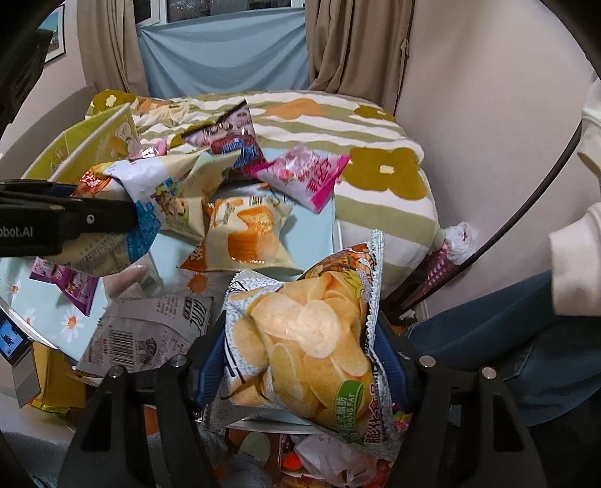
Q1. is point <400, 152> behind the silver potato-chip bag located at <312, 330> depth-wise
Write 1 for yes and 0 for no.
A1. 1

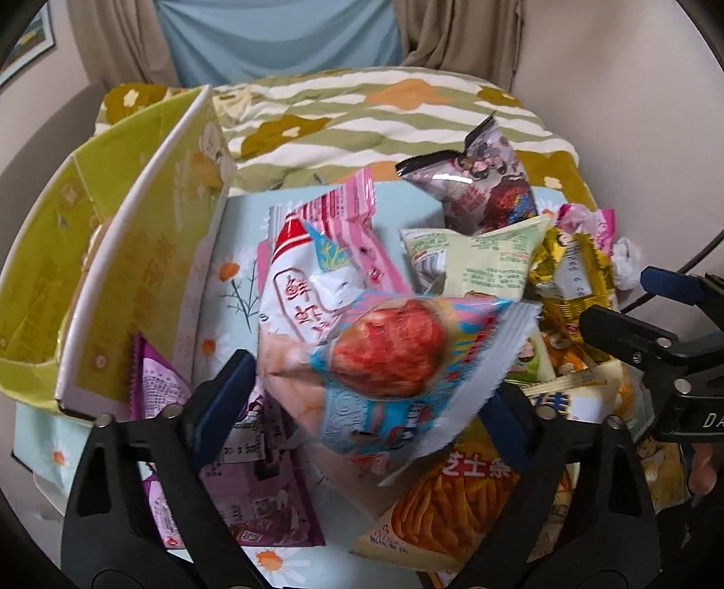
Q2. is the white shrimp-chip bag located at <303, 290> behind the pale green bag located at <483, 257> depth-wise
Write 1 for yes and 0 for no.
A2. 0

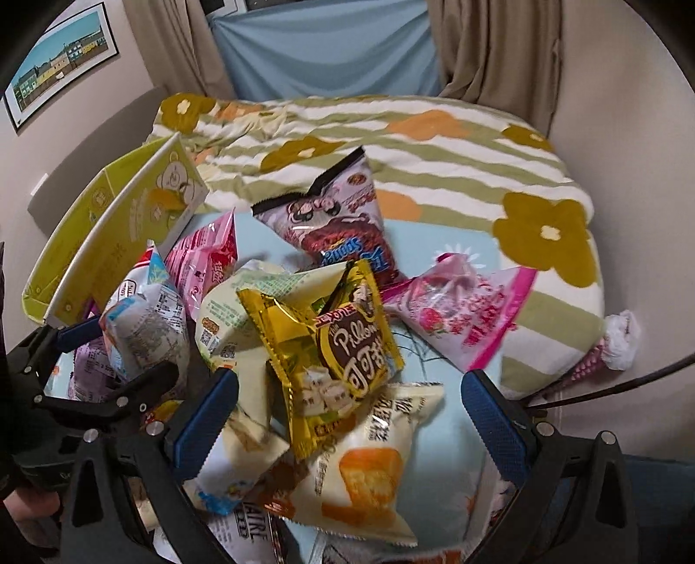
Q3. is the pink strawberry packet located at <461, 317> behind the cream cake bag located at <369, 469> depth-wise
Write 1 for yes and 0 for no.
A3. 1

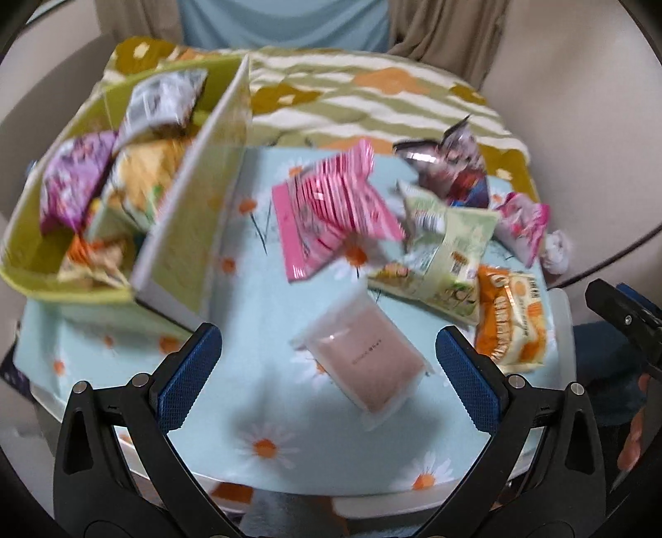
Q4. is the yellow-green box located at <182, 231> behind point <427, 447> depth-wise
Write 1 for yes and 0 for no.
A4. 0

